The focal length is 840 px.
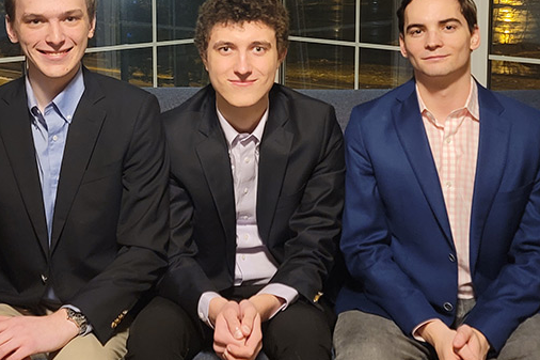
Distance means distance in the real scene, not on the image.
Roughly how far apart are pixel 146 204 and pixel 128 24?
5.53 ft

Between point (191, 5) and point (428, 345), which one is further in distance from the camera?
point (191, 5)

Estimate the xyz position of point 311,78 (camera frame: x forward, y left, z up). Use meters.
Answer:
(3.81, -0.19, 0.46)

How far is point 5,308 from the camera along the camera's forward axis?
2051 millimetres

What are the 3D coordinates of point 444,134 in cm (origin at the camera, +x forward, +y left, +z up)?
(211, -44, 12)

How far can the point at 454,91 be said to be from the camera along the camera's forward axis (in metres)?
2.09

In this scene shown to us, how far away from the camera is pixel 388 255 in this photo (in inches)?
82.7

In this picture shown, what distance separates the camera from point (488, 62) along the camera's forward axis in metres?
3.19

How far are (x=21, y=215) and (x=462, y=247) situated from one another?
1063 millimetres

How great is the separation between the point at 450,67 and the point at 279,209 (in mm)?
546

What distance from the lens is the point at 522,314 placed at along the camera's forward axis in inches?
78.4

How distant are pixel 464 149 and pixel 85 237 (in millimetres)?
946

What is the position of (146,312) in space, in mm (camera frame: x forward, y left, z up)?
(1995, 287, -305)

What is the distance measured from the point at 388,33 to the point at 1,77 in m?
1.57

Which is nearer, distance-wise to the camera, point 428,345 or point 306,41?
point 428,345

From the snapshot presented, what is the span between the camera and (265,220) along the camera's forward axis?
6.99 feet

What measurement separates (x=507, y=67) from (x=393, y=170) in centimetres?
130

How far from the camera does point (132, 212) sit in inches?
80.4

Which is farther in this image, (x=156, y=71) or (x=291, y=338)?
(x=156, y=71)

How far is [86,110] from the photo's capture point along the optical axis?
79.7 inches

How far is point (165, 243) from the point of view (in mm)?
2069
